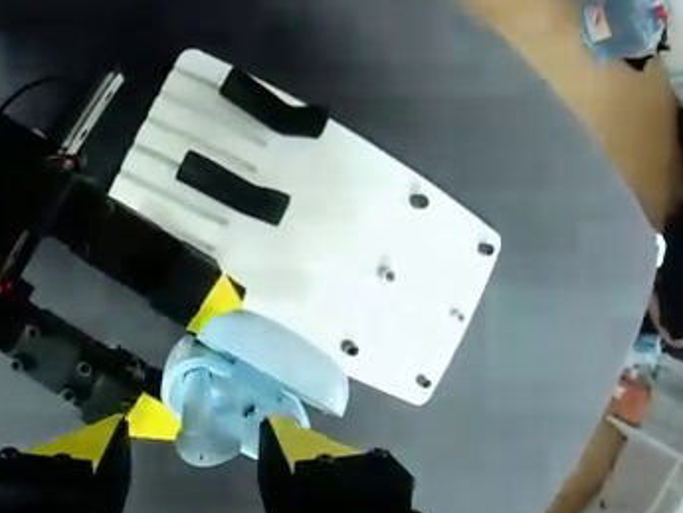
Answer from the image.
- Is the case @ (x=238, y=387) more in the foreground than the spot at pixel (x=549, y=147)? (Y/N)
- Y
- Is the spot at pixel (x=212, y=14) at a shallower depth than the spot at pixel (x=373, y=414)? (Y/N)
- Y
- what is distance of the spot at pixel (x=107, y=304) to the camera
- Close to 0.25 m.
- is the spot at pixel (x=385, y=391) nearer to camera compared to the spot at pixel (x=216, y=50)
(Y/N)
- N
